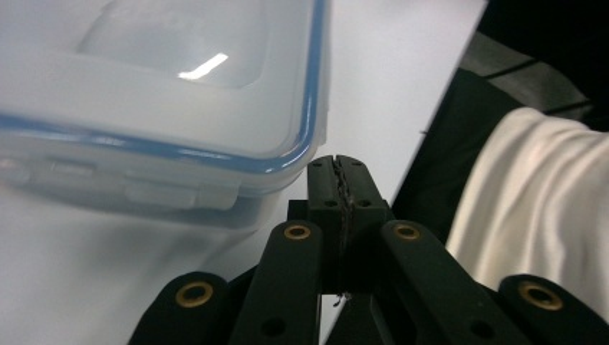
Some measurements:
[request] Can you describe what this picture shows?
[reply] A black gripper points toward a clear plastic container with a blue rim on a white table, with white fabric and dark shapes off to the right.
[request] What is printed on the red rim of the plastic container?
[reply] The rim is blue, not red, and no printing is visible on it.
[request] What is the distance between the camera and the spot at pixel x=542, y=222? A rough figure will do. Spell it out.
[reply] twenty centimetres
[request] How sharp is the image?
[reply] Somewhat soft and grainy.
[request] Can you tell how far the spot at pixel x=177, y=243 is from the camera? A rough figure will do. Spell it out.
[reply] thirteen centimetres
